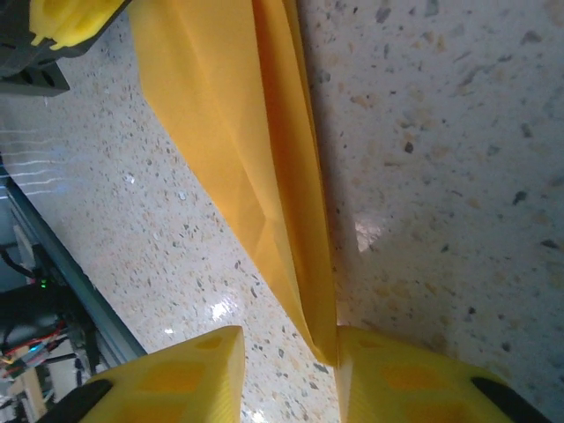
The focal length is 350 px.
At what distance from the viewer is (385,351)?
7.4 cm

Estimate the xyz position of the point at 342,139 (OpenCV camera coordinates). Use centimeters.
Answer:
(1.4, -1.8, 8.3)

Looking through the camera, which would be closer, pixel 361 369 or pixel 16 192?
pixel 361 369

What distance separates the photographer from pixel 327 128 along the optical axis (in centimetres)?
8.5

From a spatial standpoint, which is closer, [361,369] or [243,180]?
[361,369]

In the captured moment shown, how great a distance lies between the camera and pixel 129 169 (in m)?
0.179

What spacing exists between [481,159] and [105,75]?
18.0cm

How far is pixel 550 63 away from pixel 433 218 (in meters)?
0.032

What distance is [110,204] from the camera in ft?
0.698

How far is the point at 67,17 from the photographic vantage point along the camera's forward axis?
0.329 ft

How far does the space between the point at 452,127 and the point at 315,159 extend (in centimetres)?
3.1

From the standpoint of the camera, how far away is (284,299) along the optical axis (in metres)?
0.098

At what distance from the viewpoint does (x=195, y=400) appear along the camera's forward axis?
58mm

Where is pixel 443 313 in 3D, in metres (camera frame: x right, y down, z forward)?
(0.035, 0.021, 0.074)

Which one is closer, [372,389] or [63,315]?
[372,389]

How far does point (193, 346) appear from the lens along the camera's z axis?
0.078 m
